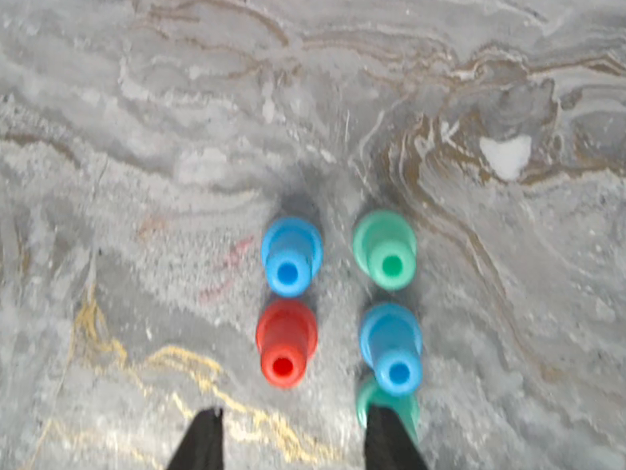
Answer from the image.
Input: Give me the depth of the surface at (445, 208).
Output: Its depth is about 23.3 cm.
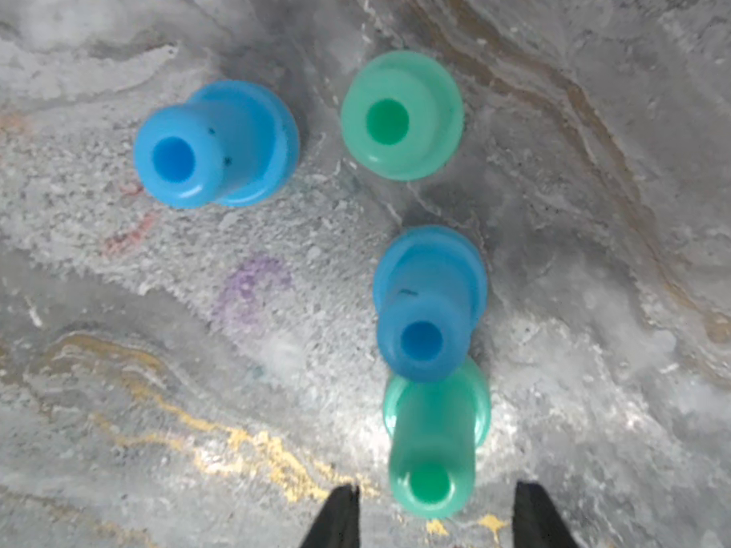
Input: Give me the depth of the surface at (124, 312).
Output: Its depth is about 15.3 cm.
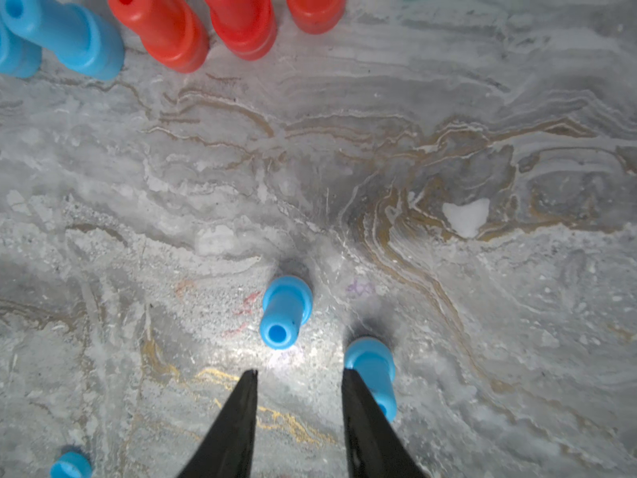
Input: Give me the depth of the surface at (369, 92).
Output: Its depth is about 12.6 cm.
